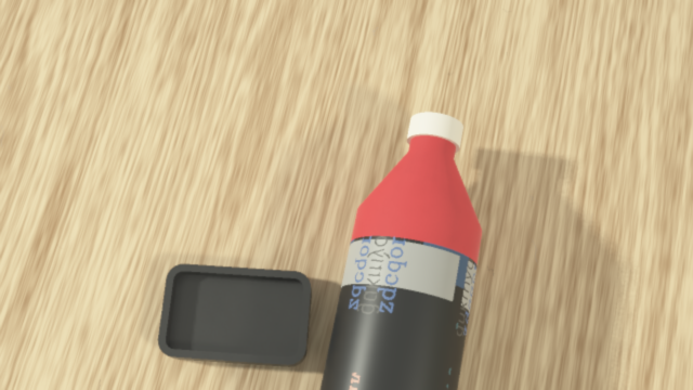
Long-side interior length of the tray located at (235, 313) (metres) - 0.073 meters
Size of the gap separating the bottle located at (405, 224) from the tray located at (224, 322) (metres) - 0.018 meters
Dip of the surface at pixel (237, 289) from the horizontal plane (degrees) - 0°
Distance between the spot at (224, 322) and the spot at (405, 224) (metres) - 0.124 meters
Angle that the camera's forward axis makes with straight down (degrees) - 17°
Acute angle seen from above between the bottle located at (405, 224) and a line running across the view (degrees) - 79°
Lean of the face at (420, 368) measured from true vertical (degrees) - 69°
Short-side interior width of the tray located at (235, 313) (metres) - 0.043 meters
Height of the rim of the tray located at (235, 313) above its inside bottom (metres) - 0.009 meters
